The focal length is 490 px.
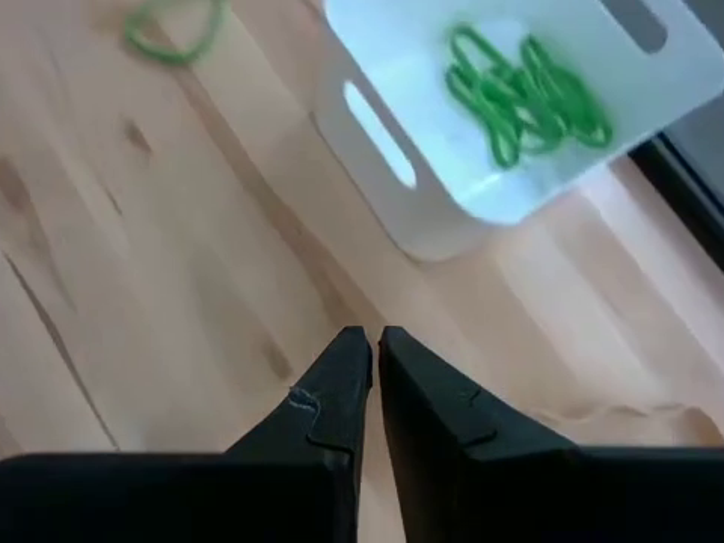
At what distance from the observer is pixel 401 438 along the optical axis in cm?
8.6

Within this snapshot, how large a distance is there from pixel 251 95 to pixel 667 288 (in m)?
0.28

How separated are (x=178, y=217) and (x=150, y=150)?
0.140 feet

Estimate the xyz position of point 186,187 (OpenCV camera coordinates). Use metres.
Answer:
(-0.095, -0.045, 0.258)

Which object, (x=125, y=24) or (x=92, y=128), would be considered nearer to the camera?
(x=92, y=128)

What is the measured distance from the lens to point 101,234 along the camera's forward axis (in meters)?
0.24

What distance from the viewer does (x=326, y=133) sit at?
28.1 centimetres

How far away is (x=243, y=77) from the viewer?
286 millimetres

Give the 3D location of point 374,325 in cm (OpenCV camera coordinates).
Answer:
(0.6, 2.8, 26.3)

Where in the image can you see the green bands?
(519, 88)

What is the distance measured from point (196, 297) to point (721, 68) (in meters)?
0.30

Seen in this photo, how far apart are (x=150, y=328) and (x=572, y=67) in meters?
0.31

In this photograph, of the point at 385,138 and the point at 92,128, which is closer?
the point at 385,138

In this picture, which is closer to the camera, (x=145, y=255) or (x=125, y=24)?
(x=145, y=255)

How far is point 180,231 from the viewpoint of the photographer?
0.25m

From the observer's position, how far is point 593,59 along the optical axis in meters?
0.33

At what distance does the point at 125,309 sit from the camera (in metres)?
0.23

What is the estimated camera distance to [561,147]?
317 mm
